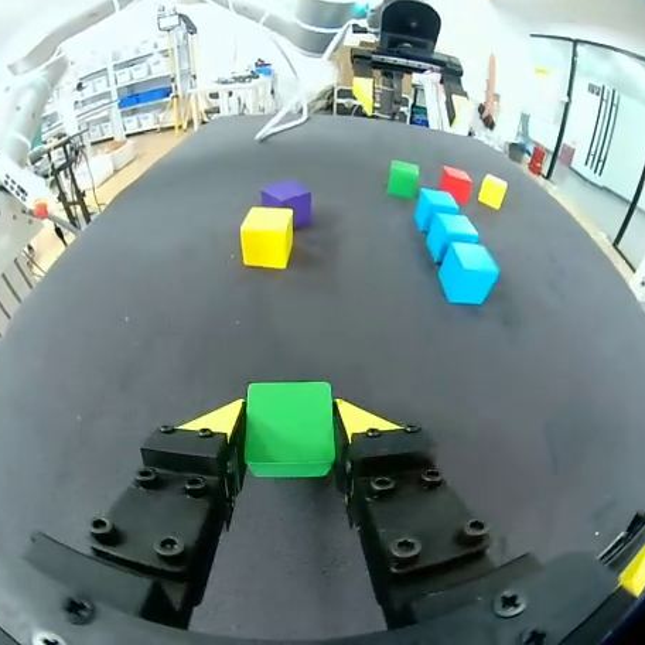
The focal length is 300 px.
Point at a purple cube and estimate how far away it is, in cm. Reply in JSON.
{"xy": [286, 193], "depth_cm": 22.4}
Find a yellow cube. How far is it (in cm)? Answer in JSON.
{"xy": [268, 228], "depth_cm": 18.5}
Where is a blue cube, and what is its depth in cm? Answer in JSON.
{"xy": [468, 273], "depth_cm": 16.8}
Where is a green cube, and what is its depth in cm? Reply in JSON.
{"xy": [289, 439], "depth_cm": 8.6}
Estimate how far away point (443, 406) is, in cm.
13.2
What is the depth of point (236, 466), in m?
0.08
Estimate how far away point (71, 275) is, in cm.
20.0
